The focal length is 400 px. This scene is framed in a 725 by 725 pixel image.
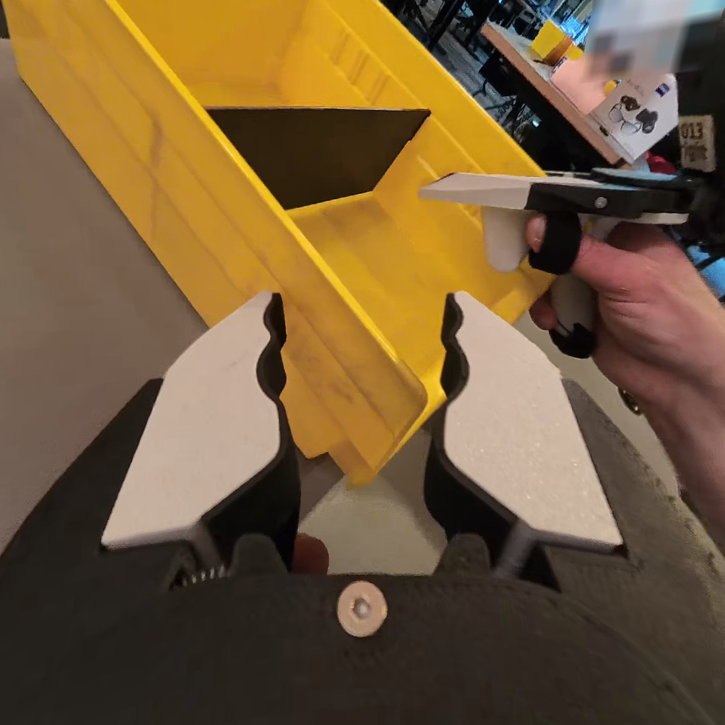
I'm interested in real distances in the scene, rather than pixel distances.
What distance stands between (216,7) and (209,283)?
0.209 m

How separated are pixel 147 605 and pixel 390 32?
0.336 m

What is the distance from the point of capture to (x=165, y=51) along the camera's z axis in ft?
0.792

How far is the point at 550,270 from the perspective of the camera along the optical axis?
0.784ft

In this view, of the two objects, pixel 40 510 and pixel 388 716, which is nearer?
pixel 388 716

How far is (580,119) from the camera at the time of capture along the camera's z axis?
1.192 metres

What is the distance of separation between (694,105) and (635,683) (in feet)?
0.941

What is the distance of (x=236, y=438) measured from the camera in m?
0.077

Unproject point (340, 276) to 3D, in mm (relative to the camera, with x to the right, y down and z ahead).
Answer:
(-14, -58, 259)

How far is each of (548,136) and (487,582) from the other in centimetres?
161.7

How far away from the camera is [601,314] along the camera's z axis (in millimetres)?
245

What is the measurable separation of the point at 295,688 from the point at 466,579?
0.023m

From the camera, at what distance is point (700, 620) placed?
54mm

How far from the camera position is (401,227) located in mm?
314

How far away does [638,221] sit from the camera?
22.4 centimetres

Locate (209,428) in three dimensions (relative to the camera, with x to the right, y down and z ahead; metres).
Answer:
(-0.029, 0.012, 0.080)

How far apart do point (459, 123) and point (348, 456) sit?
0.767 feet

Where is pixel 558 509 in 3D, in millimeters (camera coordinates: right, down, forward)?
(31, 23, 66)

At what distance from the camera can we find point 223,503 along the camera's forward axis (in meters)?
0.067
